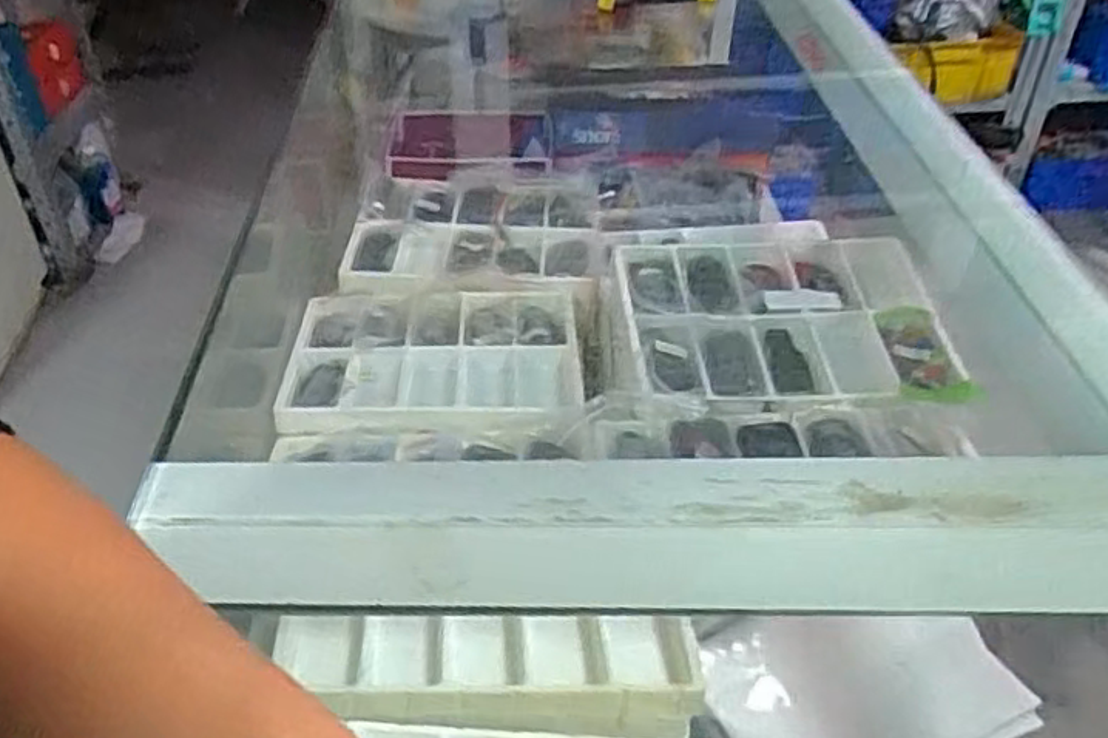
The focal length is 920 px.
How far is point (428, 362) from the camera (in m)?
0.763
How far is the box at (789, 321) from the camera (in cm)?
73.3
